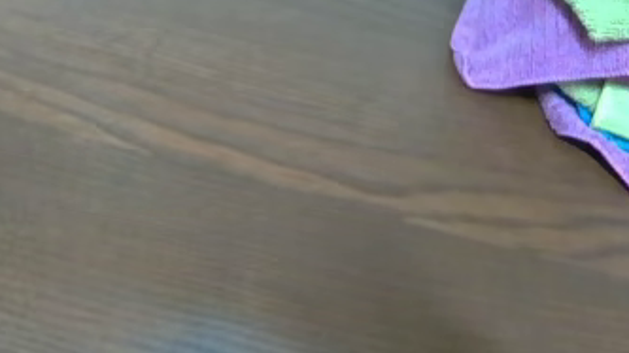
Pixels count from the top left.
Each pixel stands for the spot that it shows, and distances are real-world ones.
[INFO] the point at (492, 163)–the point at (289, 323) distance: 0.178 metres
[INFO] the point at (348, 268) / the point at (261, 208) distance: 0.053 metres
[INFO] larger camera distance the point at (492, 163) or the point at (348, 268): the point at (492, 163)
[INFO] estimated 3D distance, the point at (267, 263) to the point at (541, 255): 0.150 metres
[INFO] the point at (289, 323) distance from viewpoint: 0.267 metres
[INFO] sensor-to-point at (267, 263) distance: 0.287 metres
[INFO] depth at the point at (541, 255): 0.333 metres
